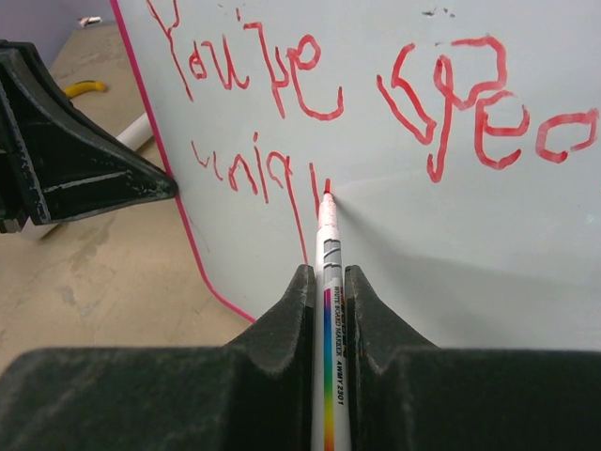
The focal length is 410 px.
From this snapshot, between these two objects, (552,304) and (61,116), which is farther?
(61,116)

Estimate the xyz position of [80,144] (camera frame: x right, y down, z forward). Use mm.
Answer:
(-135, -50, 264)

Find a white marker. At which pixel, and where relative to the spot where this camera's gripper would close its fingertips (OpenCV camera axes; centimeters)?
(329,230), offset (0.0, -2.6, 0.9)

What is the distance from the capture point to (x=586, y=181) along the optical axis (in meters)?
0.115

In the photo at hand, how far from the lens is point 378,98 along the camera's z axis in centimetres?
15.0

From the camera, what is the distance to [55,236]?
523mm

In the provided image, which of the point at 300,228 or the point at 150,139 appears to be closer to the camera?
the point at 300,228

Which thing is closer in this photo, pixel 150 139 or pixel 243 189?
pixel 243 189

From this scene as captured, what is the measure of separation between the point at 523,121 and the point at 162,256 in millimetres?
386

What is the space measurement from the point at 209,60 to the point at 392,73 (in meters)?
0.106

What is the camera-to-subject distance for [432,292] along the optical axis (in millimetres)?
183

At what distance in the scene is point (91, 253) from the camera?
0.483 metres

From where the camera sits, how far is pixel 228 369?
0.033 m

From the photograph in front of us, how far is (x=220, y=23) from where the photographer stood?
0.189 m

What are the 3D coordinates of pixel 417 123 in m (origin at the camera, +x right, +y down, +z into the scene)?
(0.042, -0.037, 0.144)

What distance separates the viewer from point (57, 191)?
0.271 m

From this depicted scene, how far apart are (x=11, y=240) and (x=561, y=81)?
2.068 ft

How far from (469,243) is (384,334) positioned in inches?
3.30
